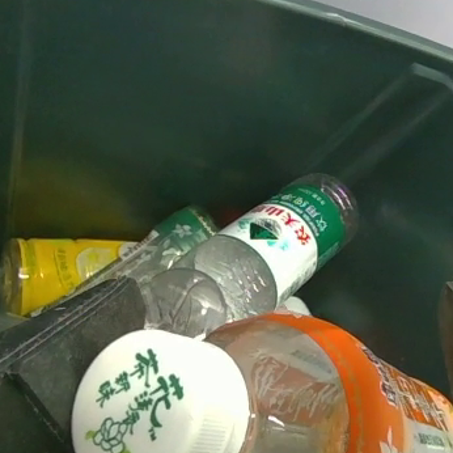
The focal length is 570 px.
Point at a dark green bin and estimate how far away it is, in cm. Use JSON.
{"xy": [104, 87], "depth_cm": 31.7}
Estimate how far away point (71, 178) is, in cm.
39.3
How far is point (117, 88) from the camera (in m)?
0.320
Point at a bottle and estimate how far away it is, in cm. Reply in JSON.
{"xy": [262, 257], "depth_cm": 34.3}
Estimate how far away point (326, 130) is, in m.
0.402
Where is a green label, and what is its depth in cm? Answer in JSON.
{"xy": [300, 198], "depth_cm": 39.4}
